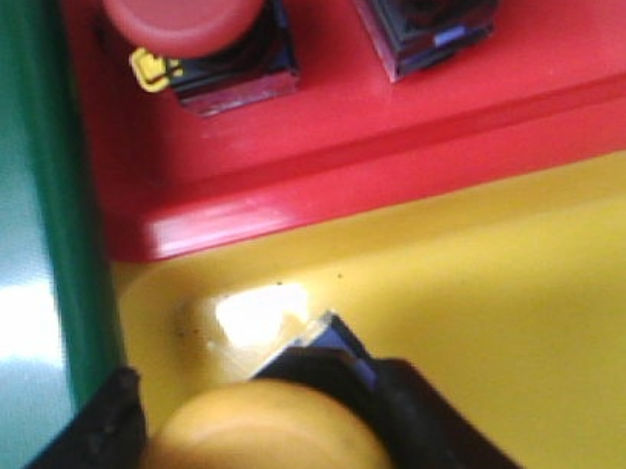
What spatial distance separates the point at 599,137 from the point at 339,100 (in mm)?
75

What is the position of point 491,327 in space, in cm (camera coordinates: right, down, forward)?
(5.3, 2.8, 23.2)

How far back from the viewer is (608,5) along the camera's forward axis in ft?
0.764

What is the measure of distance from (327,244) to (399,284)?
28 millimetres

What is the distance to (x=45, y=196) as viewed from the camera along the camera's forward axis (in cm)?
17.2

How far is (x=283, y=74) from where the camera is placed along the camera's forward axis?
0.702 ft

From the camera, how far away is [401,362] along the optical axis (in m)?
0.115

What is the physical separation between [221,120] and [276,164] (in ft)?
0.079

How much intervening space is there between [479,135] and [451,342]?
0.214 ft

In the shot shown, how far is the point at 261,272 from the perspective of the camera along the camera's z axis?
0.229 meters

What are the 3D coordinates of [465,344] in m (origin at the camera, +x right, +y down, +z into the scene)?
(0.045, 0.033, 0.232)

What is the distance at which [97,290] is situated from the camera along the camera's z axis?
175mm

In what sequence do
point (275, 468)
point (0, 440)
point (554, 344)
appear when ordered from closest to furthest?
point (275, 468) < point (0, 440) < point (554, 344)

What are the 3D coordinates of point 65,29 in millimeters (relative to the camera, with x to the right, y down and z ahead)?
(-62, -51, 185)

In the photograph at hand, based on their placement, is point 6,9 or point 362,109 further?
point 362,109

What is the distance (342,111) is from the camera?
234 mm

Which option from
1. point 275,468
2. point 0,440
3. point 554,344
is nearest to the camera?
point 275,468

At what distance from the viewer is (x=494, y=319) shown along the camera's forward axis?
0.760 feet

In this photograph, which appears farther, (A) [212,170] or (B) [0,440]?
(A) [212,170]

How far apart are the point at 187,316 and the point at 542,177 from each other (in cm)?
11.0

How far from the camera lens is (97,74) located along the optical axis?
0.228 metres

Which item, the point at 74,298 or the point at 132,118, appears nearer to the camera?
the point at 74,298

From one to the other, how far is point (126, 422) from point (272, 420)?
1.9 cm
